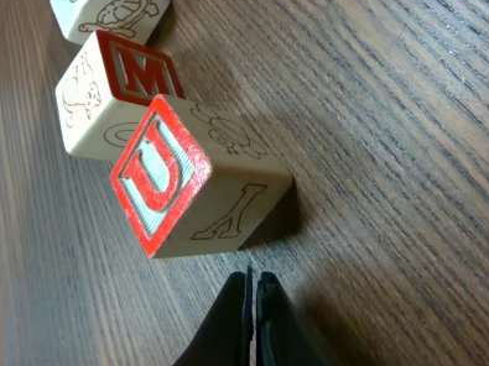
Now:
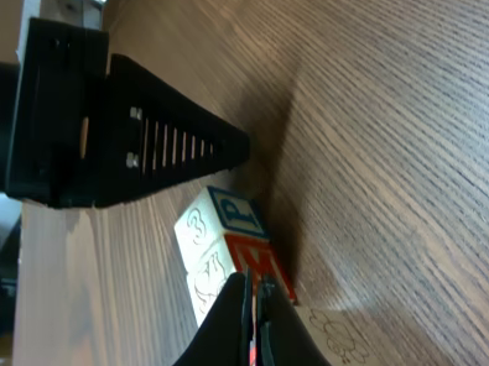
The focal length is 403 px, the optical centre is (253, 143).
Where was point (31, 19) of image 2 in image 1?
moved
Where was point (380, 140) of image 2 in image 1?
out of view
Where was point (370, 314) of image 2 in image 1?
[273, 112]
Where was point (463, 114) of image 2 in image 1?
out of view
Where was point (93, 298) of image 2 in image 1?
out of view
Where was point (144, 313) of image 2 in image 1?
[36, 166]
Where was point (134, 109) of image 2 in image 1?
out of view
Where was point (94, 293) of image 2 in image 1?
out of view
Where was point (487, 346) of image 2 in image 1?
[408, 119]
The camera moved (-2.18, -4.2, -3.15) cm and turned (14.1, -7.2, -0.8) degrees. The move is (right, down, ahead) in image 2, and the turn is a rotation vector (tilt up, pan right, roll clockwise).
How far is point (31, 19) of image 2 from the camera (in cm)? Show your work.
Match in image 1: it moved, so can't triangulate
Depth by eye ~ 13.8 cm
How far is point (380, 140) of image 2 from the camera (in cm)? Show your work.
Match in image 1: out of view, so can't triangulate
Depth by eye ~ 16.2 cm
